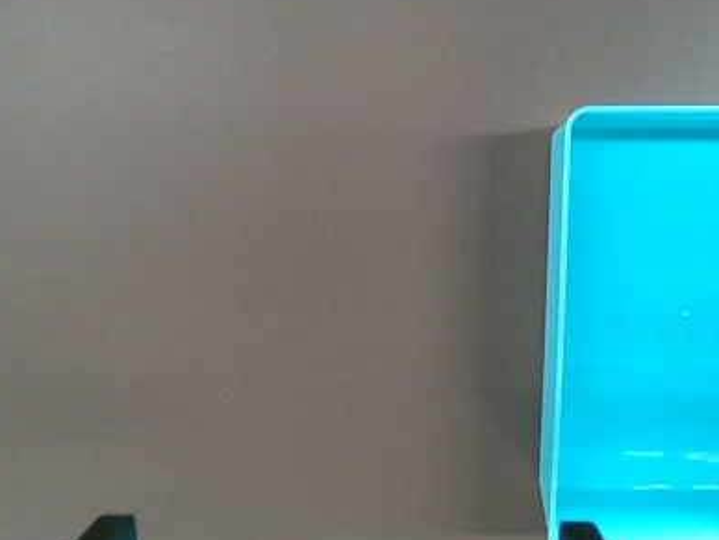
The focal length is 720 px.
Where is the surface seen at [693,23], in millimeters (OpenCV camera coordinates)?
(252, -186, 524)

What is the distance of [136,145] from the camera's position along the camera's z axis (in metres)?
0.575

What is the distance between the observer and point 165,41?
1.833ft

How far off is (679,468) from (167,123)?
0.507 meters

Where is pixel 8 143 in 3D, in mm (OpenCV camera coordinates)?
(-278, -100, 583)

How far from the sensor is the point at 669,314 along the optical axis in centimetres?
56.6

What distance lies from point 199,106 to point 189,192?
0.067 m

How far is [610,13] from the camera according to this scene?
528 mm

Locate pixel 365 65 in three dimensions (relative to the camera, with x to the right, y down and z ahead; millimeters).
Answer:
(6, -156, 550)

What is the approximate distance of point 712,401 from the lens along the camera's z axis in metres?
0.577

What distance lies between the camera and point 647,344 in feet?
1.878

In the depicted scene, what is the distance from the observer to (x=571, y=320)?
57.4 cm

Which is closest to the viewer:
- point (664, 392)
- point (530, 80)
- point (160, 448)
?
point (530, 80)

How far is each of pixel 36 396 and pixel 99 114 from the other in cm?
24.4

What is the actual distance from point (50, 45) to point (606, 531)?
0.571 m

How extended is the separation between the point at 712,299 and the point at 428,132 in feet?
0.869

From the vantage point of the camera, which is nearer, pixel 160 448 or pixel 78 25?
pixel 78 25

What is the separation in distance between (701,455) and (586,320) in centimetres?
15.6

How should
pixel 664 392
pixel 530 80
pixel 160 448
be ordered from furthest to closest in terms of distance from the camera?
pixel 160 448, pixel 664 392, pixel 530 80

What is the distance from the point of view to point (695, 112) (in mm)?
448

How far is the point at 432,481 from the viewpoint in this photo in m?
0.607

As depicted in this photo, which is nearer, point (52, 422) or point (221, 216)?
point (221, 216)
